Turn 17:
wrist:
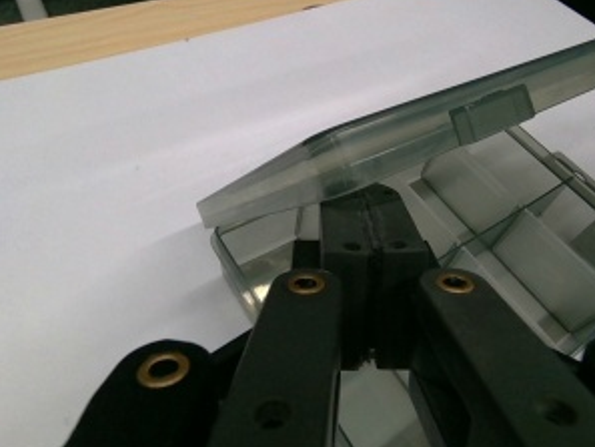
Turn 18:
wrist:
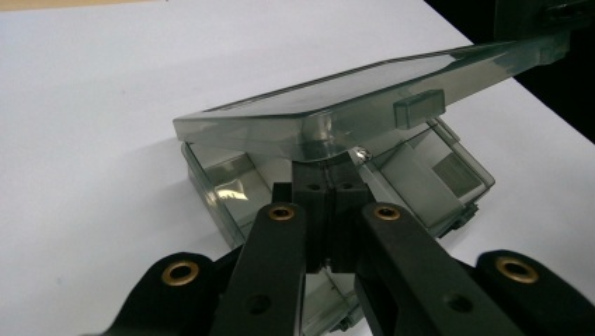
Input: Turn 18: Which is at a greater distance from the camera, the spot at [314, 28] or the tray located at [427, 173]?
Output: the spot at [314, 28]
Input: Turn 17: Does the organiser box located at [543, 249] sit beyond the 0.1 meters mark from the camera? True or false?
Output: true
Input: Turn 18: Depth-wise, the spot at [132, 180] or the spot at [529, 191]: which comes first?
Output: the spot at [132, 180]
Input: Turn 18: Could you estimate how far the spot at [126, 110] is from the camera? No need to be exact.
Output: 0.23 meters
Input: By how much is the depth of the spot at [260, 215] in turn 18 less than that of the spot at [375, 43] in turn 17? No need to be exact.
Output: 0.29 meters
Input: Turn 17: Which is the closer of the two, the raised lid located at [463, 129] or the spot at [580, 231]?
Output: the raised lid located at [463, 129]
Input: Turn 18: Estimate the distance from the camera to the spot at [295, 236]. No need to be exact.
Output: 0.07 meters
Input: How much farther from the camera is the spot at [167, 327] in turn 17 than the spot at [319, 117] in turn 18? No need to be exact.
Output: 0.14 meters
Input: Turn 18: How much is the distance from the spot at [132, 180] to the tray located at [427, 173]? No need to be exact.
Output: 0.21 meters
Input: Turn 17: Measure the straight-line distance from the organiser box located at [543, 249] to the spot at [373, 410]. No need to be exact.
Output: 0.12 meters
